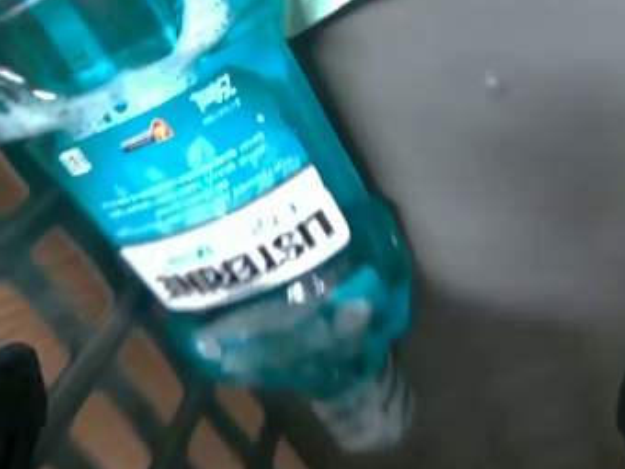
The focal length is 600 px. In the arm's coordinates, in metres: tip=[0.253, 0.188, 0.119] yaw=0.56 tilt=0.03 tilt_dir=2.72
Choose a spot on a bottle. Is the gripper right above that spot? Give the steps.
Bottle: at (109, 52)
Going straight down, the gripper lands at: (328, 197)
Offset right in the image ~ -0.051 m
Offset up in the image ~ 0.038 m
Image right, in the arm's axes = (cos(yaw), sin(yaw)) = (cos(0.56), sin(0.56)) = (0.847, 0.531)
Image up, in the arm's axes = (-sin(yaw), cos(yaw)) = (-0.531, 0.847)
Move = offset right * image right + offset up * image up = -0.051 * (0.847, 0.531) + 0.038 * (-0.531, 0.847) = (-0.063, 0.005) m
Goal = tip + move = (0.253, 0.188) + (-0.063, 0.005) = (0.190, 0.193) m
Distance to move = sqrt((-0.063)**2 + 0.005**2) = 0.063 m
Lined up (within 0.02 m)? 0.063 >= 0.02, so no
